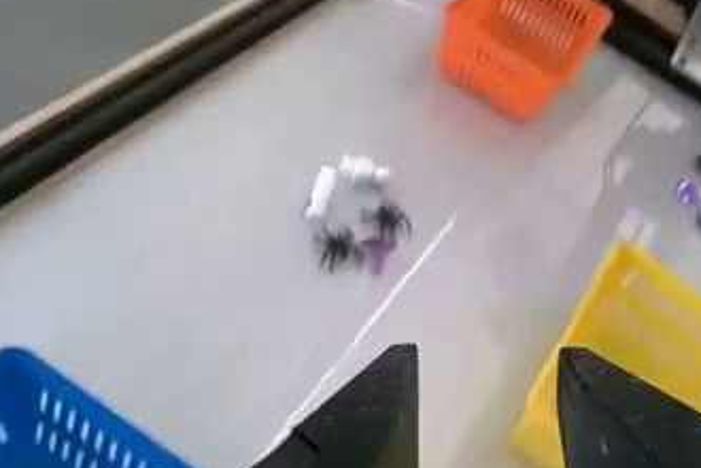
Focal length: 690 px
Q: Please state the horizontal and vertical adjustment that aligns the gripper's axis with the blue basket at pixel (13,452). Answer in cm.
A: 18.8cm to the left, 12.3cm down
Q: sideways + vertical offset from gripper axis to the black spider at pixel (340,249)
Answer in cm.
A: 6.5cm to the left, 8.6cm down
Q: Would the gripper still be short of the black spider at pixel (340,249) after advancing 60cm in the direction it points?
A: no
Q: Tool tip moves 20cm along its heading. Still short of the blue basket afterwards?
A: no
